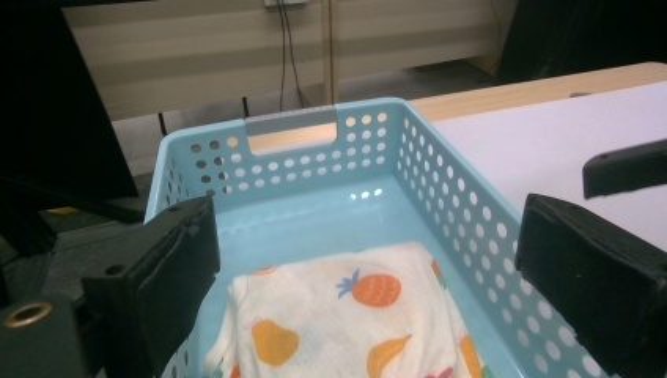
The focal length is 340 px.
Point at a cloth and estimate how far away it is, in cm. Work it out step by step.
Location: (351, 314)
Endpoints: (225, 310), (458, 310)
Size in the image = 458 - 225 = 233 px
Real size ~ 15.4 cm
Distance = focal length * real size / size in the image = 340 * 15.4 / 233 = 22.5 cm
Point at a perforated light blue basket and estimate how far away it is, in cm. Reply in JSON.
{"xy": [381, 188], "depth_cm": 33.9}
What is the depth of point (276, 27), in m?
1.30
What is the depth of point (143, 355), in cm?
6.2
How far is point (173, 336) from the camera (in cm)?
7.1
